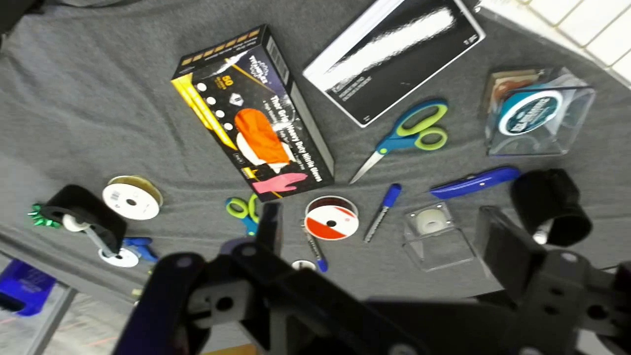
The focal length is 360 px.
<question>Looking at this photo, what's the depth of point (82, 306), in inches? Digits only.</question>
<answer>80.2</answer>
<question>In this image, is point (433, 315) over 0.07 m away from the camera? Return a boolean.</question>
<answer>true</answer>
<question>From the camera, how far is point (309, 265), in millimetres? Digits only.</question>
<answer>829</answer>
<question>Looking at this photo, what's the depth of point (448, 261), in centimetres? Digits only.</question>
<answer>75.3</answer>
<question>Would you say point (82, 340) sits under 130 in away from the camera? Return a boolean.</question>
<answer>true</answer>
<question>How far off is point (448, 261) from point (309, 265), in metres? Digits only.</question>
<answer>0.300</answer>
